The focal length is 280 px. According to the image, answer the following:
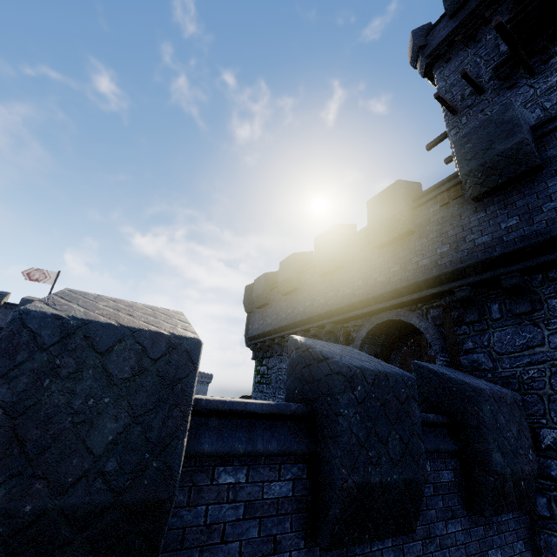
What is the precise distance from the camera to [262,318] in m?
15.8

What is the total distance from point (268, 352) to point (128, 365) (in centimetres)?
1311

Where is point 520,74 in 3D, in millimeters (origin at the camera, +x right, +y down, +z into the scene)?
(10352, -8748, 11938)

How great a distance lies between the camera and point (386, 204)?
8867mm

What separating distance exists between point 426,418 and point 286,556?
9.43 ft

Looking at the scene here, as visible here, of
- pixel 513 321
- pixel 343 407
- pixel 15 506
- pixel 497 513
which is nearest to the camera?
pixel 15 506

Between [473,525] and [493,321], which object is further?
[493,321]

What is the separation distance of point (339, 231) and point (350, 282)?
2.27 meters

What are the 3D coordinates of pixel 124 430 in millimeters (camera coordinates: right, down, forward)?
(-1118, 1106, 2027)

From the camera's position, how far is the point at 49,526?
173 cm

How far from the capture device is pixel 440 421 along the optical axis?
4598mm

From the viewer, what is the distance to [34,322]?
1.96m

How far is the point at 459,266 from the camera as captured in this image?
6.80 metres

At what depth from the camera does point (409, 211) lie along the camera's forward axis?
27.6ft

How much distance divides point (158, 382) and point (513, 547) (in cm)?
638

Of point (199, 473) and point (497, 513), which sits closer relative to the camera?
point (199, 473)

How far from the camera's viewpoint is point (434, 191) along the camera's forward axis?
8148 mm

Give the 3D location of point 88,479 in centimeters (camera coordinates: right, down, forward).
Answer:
(-126, 133, 185)

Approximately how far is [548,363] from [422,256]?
3550 mm

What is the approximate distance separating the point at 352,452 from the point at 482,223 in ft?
20.9

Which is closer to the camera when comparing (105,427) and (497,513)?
(105,427)

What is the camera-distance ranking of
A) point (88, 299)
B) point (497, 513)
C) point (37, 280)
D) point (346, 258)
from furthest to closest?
point (37, 280)
point (346, 258)
point (497, 513)
point (88, 299)

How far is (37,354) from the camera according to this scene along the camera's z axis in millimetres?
1917
